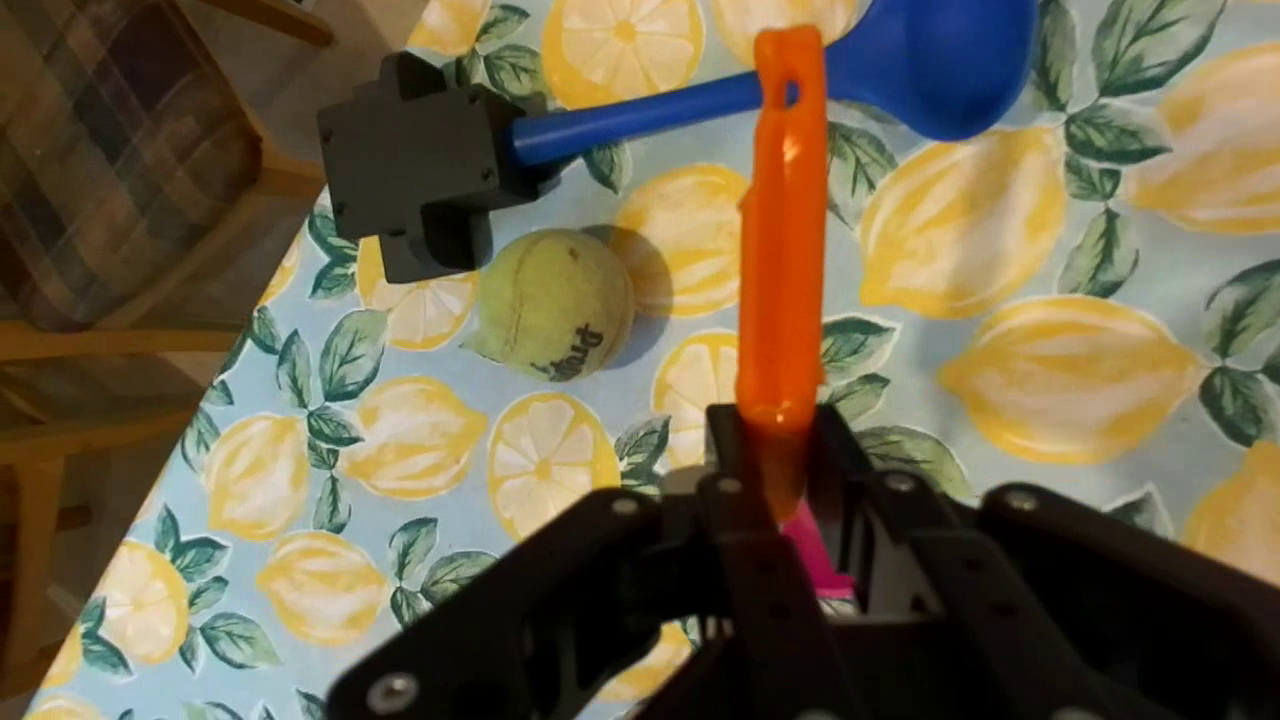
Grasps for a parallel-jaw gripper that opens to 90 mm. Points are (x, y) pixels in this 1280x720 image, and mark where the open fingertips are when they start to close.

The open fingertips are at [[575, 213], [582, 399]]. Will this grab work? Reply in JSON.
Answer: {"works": true}

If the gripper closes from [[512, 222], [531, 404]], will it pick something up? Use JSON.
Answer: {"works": true}

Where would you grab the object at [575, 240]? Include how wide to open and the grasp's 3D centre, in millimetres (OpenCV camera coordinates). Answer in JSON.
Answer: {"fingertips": [[564, 403], [565, 209]], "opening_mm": 84, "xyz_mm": [-35, -25, 316]}

